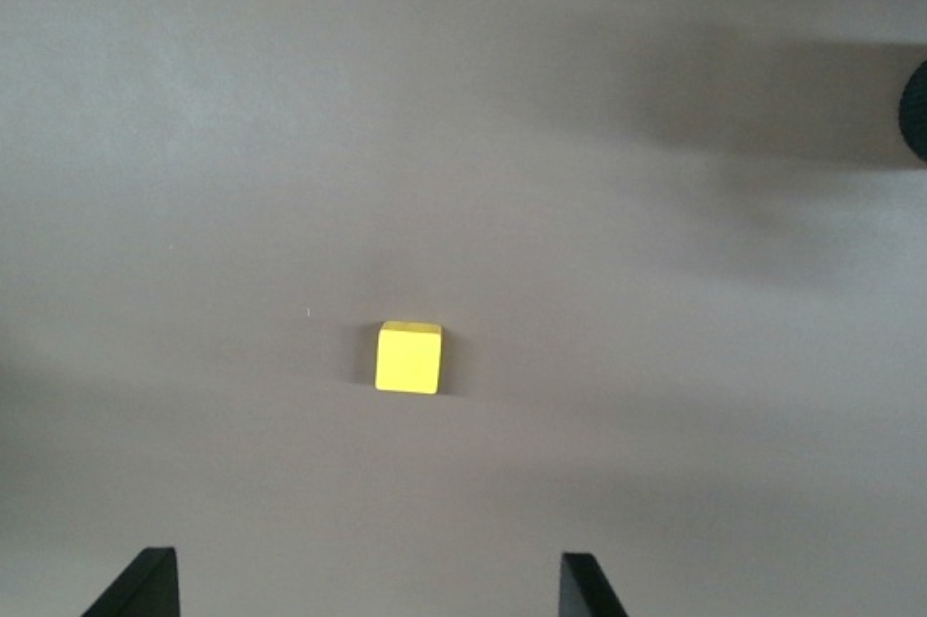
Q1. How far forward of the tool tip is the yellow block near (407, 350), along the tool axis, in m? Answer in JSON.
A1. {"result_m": 0.35}

